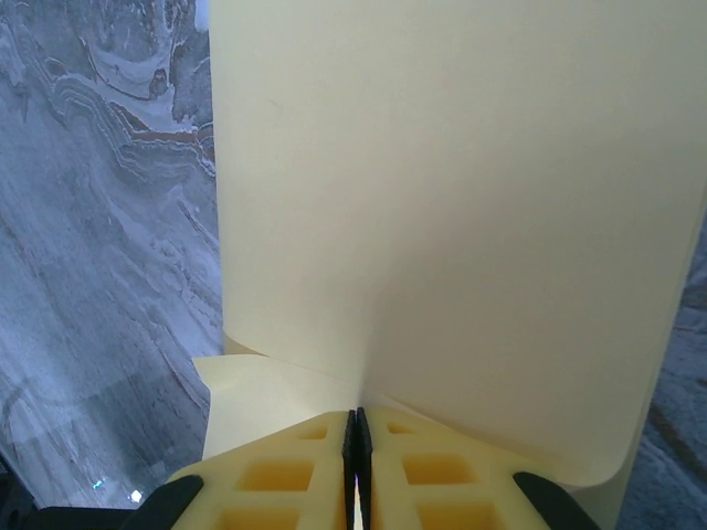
farther from lens, the spot at (x=232, y=69) or the spot at (x=386, y=95) - The spot at (x=232, y=69)
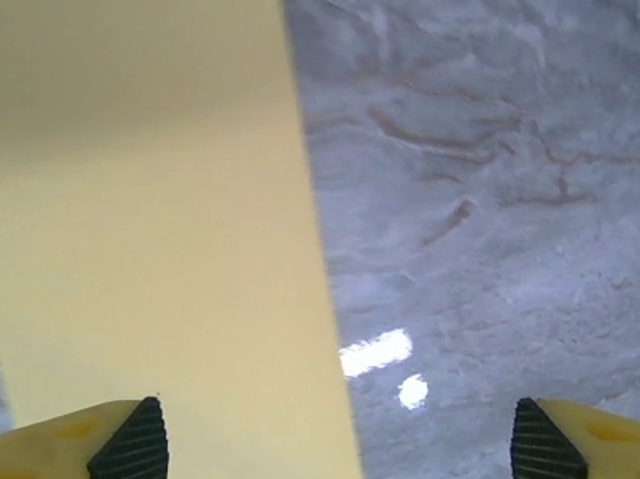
farther from lens, the spot at (x=597, y=168) or the spot at (x=379, y=55) - The spot at (x=597, y=168)
